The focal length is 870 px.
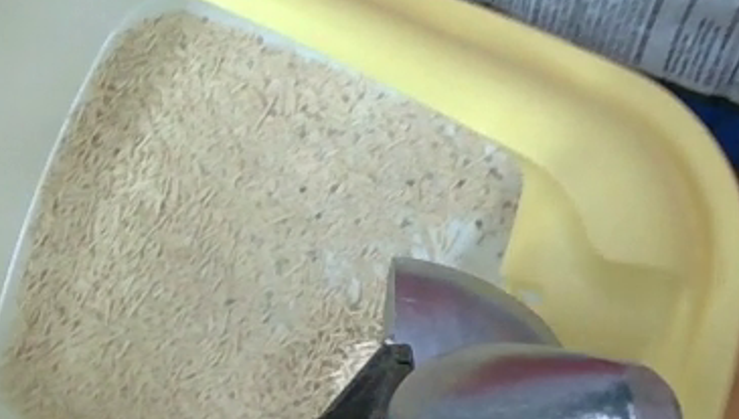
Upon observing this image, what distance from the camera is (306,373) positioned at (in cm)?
37.9

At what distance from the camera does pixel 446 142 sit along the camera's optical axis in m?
0.362

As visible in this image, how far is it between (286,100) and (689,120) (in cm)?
21.1

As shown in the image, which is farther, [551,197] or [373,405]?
[551,197]

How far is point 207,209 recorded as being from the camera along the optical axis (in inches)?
16.46

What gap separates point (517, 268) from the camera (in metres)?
0.252

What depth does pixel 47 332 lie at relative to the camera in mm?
453

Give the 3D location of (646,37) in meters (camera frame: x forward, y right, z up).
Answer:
(0.283, 0.092, 0.057)

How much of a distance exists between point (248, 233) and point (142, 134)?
0.081 metres

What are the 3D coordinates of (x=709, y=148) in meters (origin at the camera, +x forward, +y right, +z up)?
(0.233, 0.094, 0.017)

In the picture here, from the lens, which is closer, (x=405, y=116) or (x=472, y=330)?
(x=472, y=330)

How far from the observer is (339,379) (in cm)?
37.1

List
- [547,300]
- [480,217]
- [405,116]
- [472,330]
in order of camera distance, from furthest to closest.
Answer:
[405,116]
[480,217]
[547,300]
[472,330]

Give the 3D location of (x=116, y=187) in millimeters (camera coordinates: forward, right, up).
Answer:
(443, -122, 10)

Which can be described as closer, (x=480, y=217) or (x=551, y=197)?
(x=551, y=197)

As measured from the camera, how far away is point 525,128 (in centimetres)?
23.7

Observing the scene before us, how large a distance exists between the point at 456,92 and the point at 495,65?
0.046ft

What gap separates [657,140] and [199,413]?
0.259m

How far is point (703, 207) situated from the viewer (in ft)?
0.744

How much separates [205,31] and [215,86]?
28 mm

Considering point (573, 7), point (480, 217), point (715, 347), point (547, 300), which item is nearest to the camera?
point (715, 347)

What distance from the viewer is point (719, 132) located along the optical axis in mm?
288

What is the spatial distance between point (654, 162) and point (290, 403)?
212 mm
